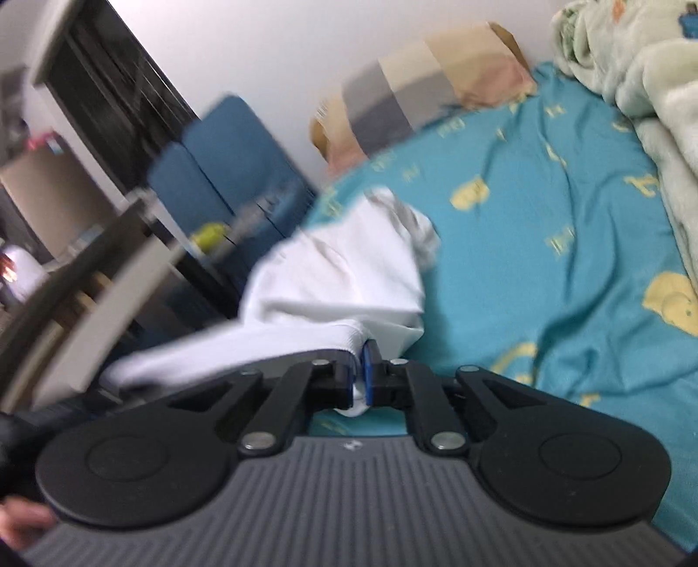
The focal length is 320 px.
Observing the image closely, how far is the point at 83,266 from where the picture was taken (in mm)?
613

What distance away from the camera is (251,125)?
1.278 m

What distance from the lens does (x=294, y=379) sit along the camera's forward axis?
3.38 inches

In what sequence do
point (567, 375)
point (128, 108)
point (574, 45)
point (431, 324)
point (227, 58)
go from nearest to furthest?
point (567, 375), point (431, 324), point (574, 45), point (227, 58), point (128, 108)

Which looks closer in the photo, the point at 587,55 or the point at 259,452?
the point at 259,452

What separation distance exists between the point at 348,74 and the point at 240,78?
1.588 ft

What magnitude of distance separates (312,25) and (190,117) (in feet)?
2.524

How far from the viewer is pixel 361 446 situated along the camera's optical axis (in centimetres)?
5.5

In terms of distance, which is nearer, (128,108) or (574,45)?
(574,45)

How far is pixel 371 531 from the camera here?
35 mm

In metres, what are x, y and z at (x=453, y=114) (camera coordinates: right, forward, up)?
(0.274, 0.800, 0.436)

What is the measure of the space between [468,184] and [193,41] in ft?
4.575

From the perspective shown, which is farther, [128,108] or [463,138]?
[128,108]

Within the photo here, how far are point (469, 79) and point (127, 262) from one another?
41.94 inches

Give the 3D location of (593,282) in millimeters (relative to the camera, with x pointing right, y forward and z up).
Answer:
(215, 234, -10)

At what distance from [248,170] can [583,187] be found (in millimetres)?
1332

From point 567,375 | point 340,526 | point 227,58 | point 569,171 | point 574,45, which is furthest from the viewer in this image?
point 227,58

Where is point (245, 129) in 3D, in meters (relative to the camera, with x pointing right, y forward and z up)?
(-0.479, 1.283, 0.629)

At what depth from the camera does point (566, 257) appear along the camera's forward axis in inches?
10.75

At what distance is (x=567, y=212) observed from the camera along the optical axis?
325 mm

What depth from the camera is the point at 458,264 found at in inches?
14.34

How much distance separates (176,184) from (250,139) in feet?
1.488

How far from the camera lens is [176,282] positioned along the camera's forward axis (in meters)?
1.269
